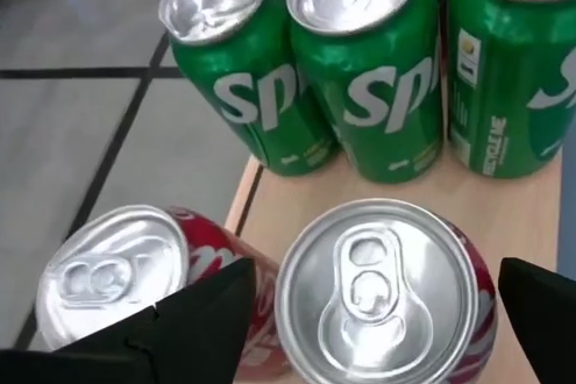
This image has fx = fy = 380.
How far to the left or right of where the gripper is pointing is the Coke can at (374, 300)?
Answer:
Roughly 0.003 m left for the Coke can at (374, 300).
